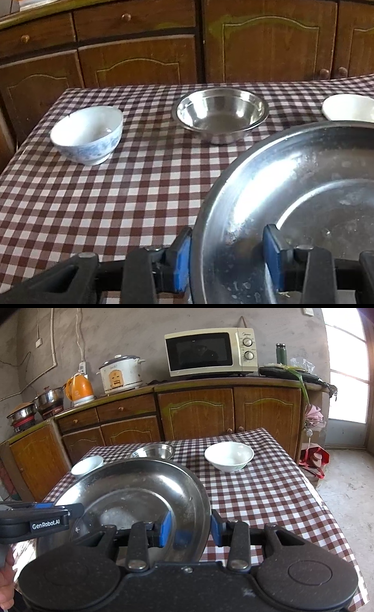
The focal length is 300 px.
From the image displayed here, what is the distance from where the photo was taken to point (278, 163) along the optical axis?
18.6 centimetres

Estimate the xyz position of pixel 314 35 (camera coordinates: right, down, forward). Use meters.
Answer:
(0.348, -0.333, 0.746)

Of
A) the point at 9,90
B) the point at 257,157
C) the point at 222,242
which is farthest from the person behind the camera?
the point at 9,90

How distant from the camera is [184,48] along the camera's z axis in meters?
0.840

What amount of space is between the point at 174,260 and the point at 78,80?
923 millimetres

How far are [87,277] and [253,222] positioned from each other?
4.35 inches

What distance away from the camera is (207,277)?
0.127 metres

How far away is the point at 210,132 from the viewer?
48.8 centimetres

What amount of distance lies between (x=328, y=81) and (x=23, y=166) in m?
0.751

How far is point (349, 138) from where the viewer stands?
188mm

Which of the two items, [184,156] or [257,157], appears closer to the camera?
[257,157]

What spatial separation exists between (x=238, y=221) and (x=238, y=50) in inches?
28.76

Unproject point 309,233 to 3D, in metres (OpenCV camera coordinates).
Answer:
(0.071, 0.048, 0.162)

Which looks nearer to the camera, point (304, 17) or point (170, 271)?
point (170, 271)

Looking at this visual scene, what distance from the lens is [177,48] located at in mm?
840

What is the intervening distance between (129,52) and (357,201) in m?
0.811

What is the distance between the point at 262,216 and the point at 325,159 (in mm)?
63

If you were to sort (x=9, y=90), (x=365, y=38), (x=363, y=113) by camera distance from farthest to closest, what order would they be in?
(x=9, y=90) > (x=365, y=38) > (x=363, y=113)

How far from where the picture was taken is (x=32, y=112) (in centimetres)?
100.1

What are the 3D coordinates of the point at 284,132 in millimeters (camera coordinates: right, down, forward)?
(62, -13, 186)

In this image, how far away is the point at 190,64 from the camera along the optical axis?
0.865m

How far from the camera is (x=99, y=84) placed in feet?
3.027

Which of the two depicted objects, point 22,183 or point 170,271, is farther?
point 22,183
